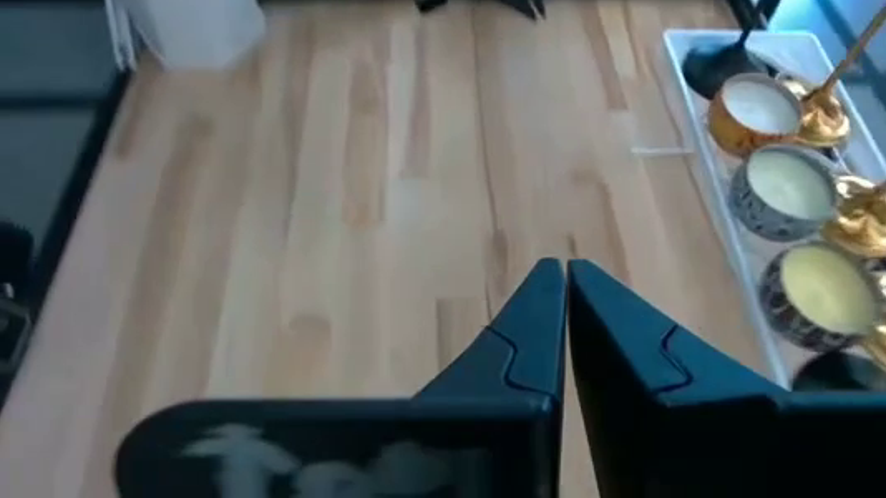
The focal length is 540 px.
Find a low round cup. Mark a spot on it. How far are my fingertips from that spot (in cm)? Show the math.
Where the fingertips would meet: pixel (578, 291), depth ≈ 10.9 cm
Low round cup: pixel (783, 193), depth ≈ 34.0 cm
Ahead = object depth - fingertip depth = 34.0 - 10.9 = 23.1 cm
Right of the fingertips ≈ 15.2 cm
Down from the fingertips ≈ -2.2 cm
Distance = √(ahead² + right² + down²) = √(23.1² + 15.2² + (-2.2)²) = 27.7 cm
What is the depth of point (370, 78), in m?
0.609
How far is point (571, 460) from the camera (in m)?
0.409
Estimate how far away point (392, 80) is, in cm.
61.0
